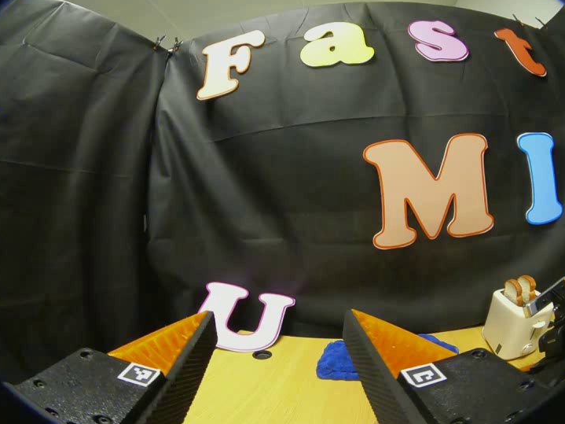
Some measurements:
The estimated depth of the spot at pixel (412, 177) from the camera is 578mm.
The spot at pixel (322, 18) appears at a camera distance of 625mm.
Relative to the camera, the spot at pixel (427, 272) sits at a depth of 592mm.
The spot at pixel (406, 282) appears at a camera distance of 615mm.
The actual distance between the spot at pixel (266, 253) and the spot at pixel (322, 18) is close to 939mm.
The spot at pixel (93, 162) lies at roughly 603mm from the camera.
